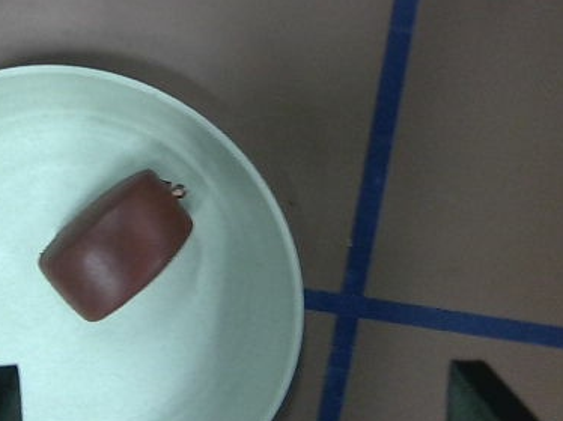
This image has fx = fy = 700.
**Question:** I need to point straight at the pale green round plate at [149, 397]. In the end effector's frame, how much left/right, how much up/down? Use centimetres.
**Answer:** 2.4 centimetres to the left, then 7.7 centimetres down

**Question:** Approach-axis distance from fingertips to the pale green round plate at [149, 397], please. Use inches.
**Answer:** 5.6 inches

